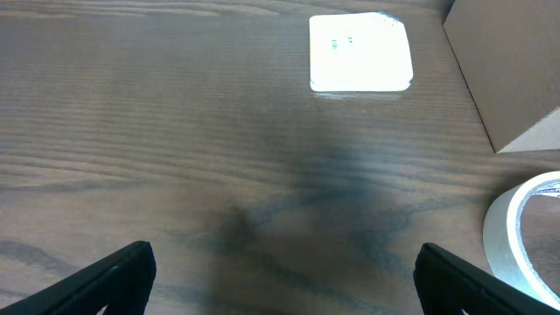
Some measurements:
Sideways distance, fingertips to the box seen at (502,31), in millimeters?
145mm right.

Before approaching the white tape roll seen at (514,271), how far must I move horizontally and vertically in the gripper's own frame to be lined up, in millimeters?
124mm right; 47mm down.

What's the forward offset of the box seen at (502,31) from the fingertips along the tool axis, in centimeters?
~13.2cm.

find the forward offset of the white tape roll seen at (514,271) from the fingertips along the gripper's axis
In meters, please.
~0.037m.

